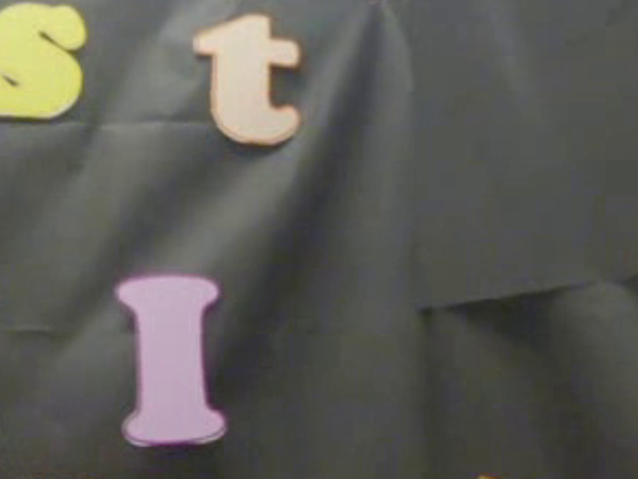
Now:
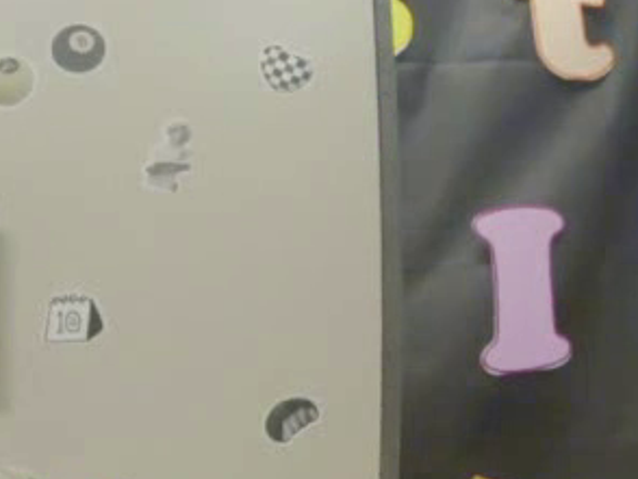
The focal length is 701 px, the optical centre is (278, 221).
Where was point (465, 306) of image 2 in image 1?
[109, 375]
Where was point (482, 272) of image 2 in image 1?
[126, 340]
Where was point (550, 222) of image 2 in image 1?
[203, 291]
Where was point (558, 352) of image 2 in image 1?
[211, 425]
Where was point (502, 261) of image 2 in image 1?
[147, 330]
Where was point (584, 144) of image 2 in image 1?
[256, 211]
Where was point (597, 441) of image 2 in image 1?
out of view
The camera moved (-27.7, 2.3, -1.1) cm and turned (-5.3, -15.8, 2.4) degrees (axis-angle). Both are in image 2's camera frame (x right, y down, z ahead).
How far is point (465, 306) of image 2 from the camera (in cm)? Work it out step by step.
In image 1: (109, 375)
Lens distortion: too large to triangulate
Estimated depth ≈ 110.3 cm
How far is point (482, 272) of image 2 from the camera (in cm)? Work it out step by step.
In image 1: (126, 340)
Lens distortion: too large to triangulate
Estimated depth ≈ 111.2 cm
